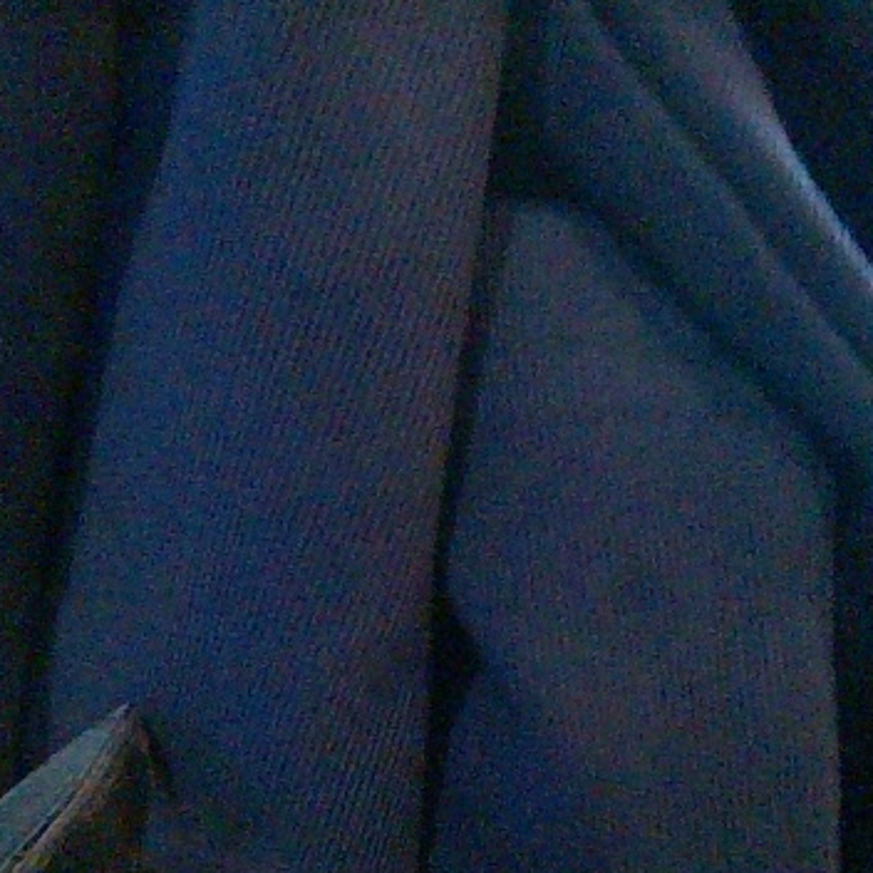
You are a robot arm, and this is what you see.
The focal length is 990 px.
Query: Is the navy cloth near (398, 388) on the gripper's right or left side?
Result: left
